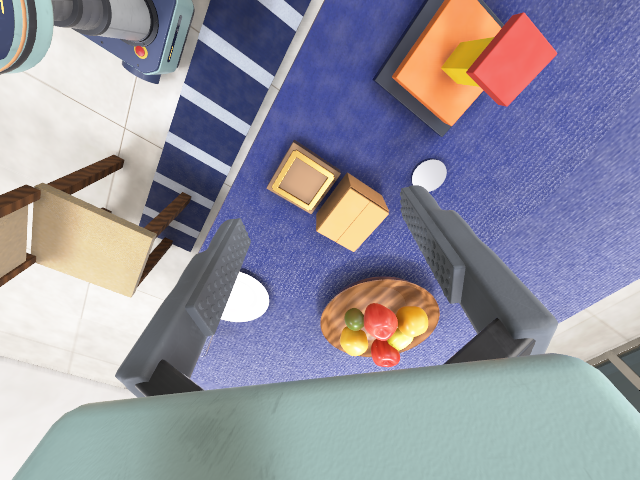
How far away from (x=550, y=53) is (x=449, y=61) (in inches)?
6.86

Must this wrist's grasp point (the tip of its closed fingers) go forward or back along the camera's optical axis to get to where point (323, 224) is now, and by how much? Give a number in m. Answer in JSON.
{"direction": "forward", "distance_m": 0.570}

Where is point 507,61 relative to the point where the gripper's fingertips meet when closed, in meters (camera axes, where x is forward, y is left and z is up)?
(0.231, -0.262, 0.238)

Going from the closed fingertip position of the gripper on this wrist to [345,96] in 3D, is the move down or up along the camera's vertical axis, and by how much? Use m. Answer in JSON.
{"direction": "up", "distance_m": 0.335}

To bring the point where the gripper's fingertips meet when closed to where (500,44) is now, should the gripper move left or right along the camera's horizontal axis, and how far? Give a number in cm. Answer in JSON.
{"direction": "right", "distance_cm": 24.5}

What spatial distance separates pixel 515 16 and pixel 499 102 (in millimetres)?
103

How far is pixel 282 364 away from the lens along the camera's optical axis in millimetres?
1274

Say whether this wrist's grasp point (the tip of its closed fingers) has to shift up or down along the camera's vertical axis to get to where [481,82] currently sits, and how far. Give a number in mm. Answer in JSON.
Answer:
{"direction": "up", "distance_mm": 219}

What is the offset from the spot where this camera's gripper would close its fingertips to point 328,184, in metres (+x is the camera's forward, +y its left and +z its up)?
(0.575, -0.023, 0.139)

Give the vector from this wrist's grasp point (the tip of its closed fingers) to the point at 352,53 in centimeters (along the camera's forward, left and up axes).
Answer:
(44.9, -7.2, 40.6)

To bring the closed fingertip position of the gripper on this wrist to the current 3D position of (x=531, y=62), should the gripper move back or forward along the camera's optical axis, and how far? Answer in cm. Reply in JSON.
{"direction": "forward", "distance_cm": 23.1}

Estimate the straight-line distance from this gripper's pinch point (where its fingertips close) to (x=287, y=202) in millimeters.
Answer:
669

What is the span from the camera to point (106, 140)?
1406 mm

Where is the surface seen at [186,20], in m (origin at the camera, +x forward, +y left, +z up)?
(1.035, 0.530, 0.872)

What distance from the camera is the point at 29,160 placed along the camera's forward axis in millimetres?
1466

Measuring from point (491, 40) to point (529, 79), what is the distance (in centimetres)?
8.7

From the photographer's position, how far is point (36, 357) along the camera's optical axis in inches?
99.79

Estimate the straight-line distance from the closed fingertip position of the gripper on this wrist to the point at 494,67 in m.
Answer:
0.412

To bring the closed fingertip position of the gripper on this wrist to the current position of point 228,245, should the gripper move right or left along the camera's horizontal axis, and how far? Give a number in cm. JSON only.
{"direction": "left", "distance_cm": 4.1}

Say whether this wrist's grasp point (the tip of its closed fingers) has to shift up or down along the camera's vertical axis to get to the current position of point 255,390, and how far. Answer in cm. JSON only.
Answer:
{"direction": "down", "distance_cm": 3.6}
